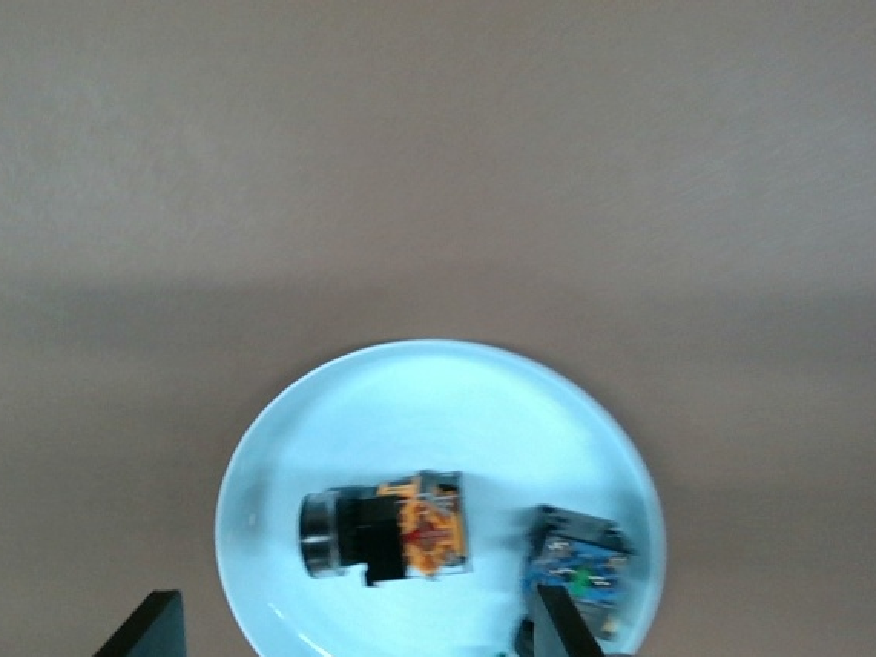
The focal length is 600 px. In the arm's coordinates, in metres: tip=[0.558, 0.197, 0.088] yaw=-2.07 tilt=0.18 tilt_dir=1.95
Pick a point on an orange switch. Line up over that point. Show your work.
Orange switch: at (388, 530)
Going straight down, the gripper lands at: (398, 483)
Gap right in the image ≈ -0.003 m
Gap up in the image ≈ -0.014 m
Image right, in the arm's axes = (cos(yaw), sin(yaw)) = (cos(-2.07), sin(-2.07)) = (-0.479, -0.878)
Image up, in the arm's axes = (-sin(yaw), cos(yaw)) = (0.878, -0.479)
Move = gap right × image right + gap up × image up = -0.003 × (-0.479, -0.878) + (-0.014) × (0.878, -0.479) = (-0.011, 0.009) m
Target = tip + move = (0.558, 0.197) + (-0.011, 0.009) = (0.547, 0.206) m
Distance to move = √((-0.011)² + 0.009²) = 0.014 m
Lined up before the move (within 0.02 m)? 0.014 < 0.02, so yes
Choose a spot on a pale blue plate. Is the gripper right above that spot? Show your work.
Pale blue plate: at (411, 406)
Going straight down, the gripper lands at: (398, 483)
Gap right in the image ≈ 0.004 m
Gap up in the image ≈ 0.028 m
Image right, in the arm's axes = (cos(yaw), sin(yaw)) = (cos(-2.07), sin(-2.07)) = (-0.479, -0.878)
Image up, in the arm's axes = (-sin(yaw), cos(yaw)) = (0.878, -0.479)
Move = gap right × image right + gap up × image up = 0.004 × (-0.479, -0.878) + 0.028 × (0.878, -0.479) = (0.023, -0.017) m
Target = tip + move = (0.558, 0.197) + (0.023, -0.017) = (0.581, 0.180) m
Distance to move = √(0.023² + (-0.017)²) = 0.029 m
Lined up (within 0.02 m)? 0.029 ≥ 0.02, so no
